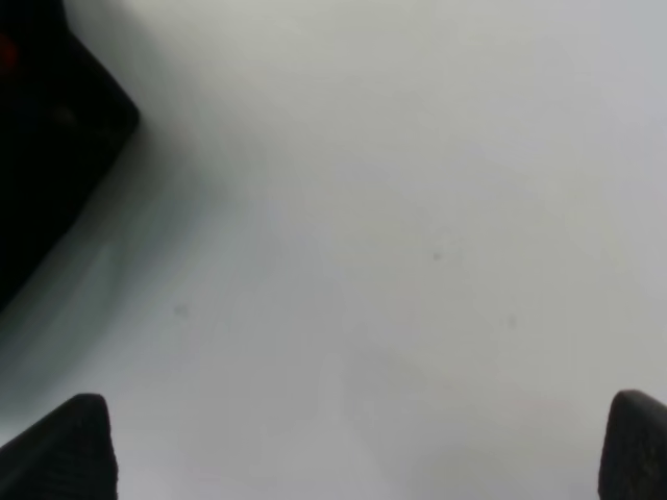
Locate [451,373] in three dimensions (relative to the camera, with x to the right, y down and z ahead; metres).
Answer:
(0.031, 0.031, 0.164)

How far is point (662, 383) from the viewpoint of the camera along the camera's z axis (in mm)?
144

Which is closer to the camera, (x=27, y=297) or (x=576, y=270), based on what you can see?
(x=576, y=270)

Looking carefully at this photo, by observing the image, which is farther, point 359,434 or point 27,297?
point 27,297

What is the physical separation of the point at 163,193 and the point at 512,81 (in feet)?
0.360

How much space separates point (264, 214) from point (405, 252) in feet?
0.146

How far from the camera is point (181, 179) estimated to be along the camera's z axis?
0.196m

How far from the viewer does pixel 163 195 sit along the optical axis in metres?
0.199

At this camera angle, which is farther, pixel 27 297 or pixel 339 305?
pixel 27 297

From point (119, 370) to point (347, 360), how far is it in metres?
0.083

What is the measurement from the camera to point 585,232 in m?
0.149

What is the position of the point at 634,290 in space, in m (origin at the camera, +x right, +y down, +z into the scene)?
(0.070, 0.008, 0.146)

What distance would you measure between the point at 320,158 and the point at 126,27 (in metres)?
0.081

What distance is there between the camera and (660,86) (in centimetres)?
14.2

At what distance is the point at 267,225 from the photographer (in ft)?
0.603

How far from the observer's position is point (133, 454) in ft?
0.688

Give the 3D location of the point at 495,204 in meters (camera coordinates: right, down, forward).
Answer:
(0.041, -0.013, 0.158)

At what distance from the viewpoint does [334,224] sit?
175mm

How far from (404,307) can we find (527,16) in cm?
7.8

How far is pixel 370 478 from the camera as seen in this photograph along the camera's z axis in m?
0.174
